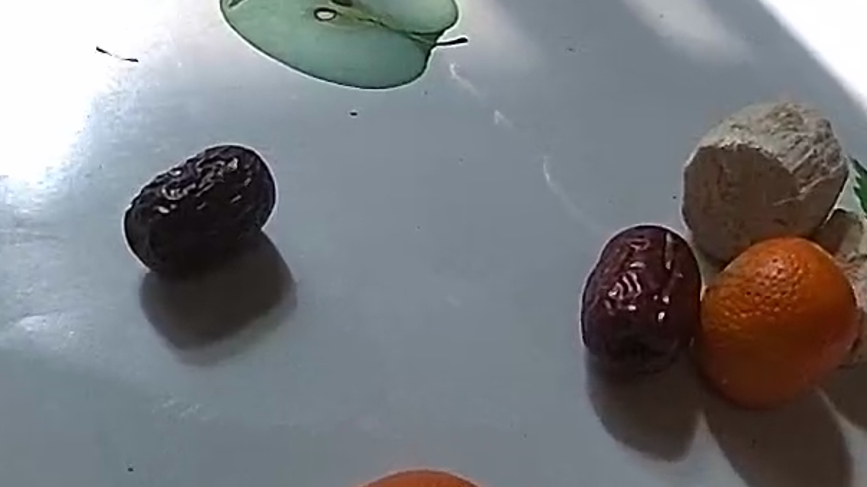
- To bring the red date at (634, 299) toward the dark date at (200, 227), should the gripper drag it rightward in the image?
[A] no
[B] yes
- [A]
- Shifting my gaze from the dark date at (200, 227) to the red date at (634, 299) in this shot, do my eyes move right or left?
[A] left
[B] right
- [B]
